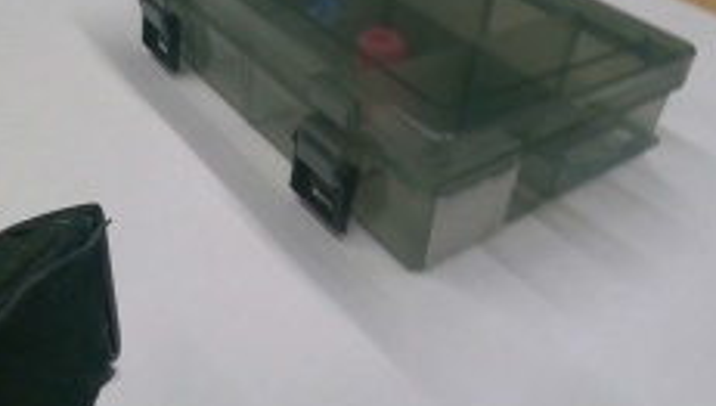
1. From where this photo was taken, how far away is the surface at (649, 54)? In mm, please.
Depth: 237 millimeters.
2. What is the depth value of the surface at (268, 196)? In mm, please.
Around 227 millimeters.
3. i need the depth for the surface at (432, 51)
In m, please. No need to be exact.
Somewhere near 0.25 meters.
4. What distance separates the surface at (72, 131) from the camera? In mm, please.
Roughly 247 millimeters from the viewpoint.
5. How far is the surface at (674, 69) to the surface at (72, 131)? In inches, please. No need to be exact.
That's roughly 9 inches.
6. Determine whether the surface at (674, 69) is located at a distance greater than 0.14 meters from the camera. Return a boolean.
true
